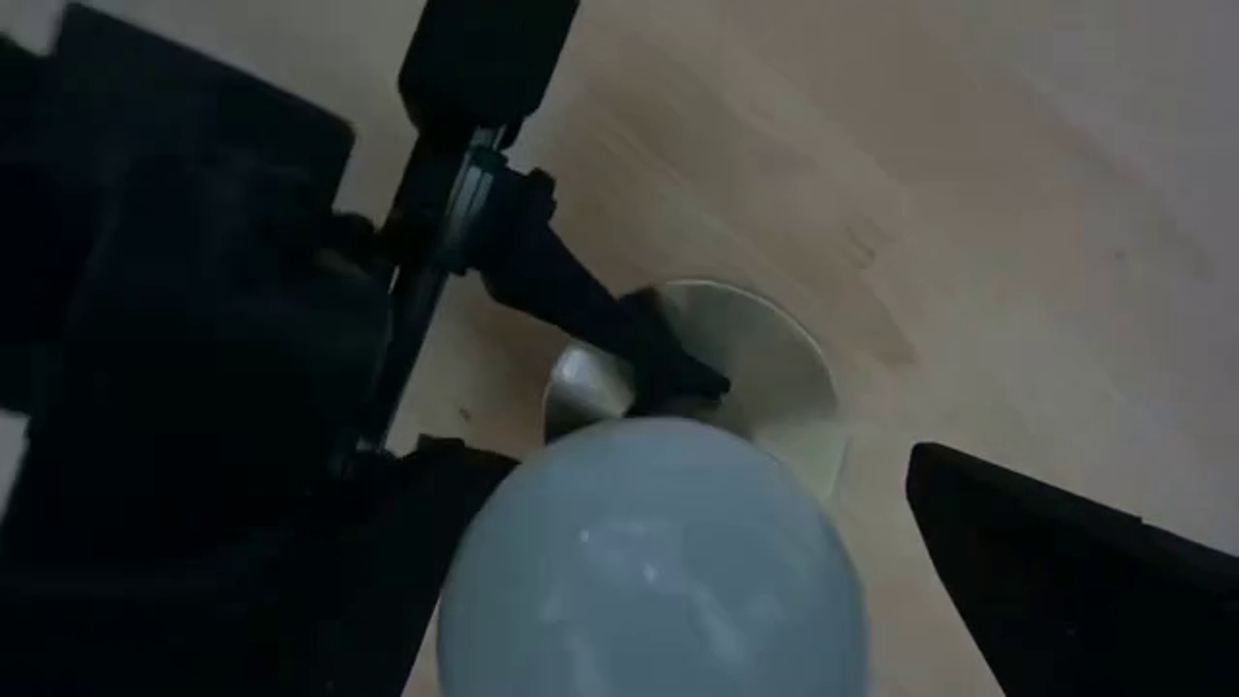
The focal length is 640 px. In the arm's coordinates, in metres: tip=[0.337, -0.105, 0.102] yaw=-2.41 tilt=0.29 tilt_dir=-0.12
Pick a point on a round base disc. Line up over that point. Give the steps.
Round base disc: at (738, 332)
Where the gripper would land: (685, 458)
Offset right in the picture ~ 0.007 m
Offset up in the picture ~ 0.010 m
Picture right, in the arm's axes = (cos(yaw), sin(yaw)) = (cos(-2.41), sin(-2.41)) = (-0.744, -0.668)
Picture up, in the arm's axes = (-sin(yaw), cos(yaw)) = (0.668, -0.744)
Move = offset right * picture right + offset up * picture up = 0.007 * (-0.744, -0.668) + 0.010 * (0.668, -0.744) = (0.001, -0.012) m
Target = tip + move = (0.337, -0.105) + (0.001, -0.012) = (0.338, -0.117) m
Distance to move = sqrt(0.001**2 + (-0.012)**2) = 0.012 m
Lined up to begin with (within 0.02 m)? 0.012 < 0.02, so yes
